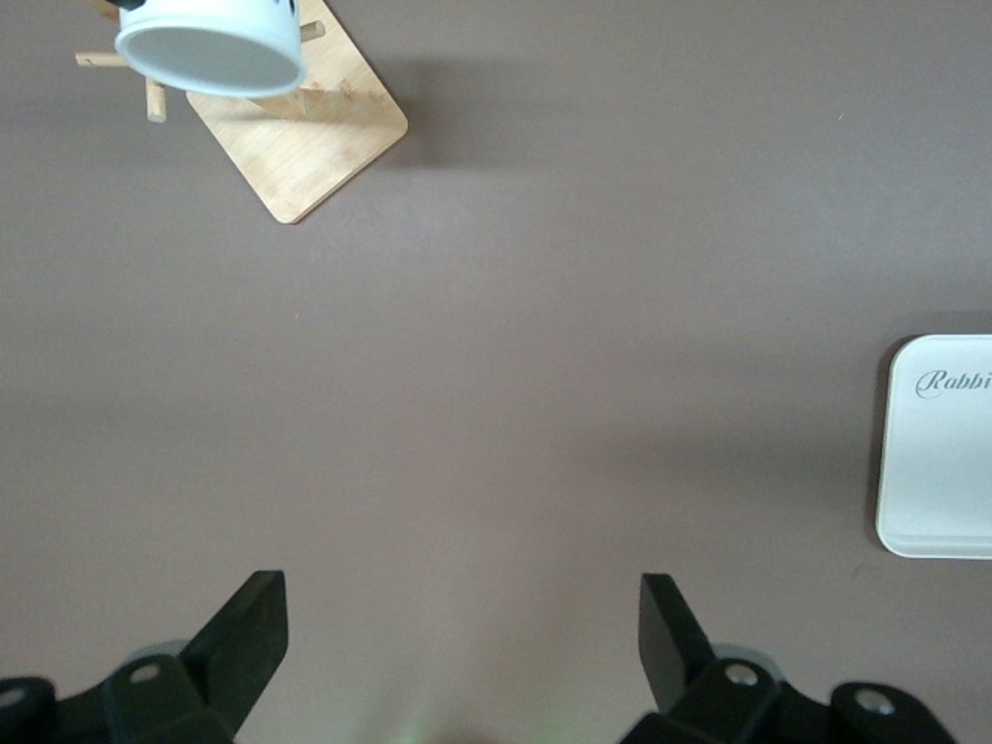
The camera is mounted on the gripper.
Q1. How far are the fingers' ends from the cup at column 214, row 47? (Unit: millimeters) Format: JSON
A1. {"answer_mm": 315}

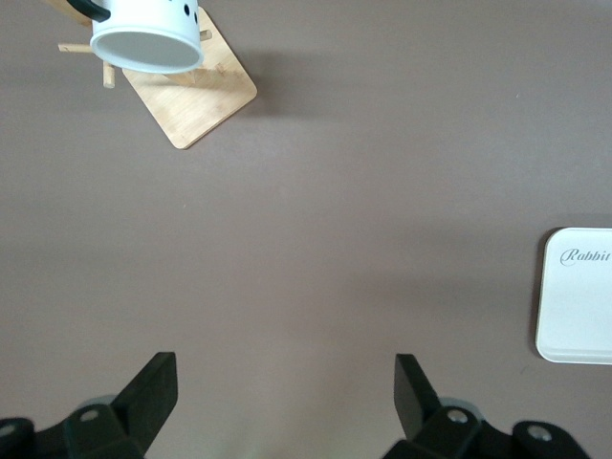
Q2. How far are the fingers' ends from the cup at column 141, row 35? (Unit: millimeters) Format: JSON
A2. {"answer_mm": 286}

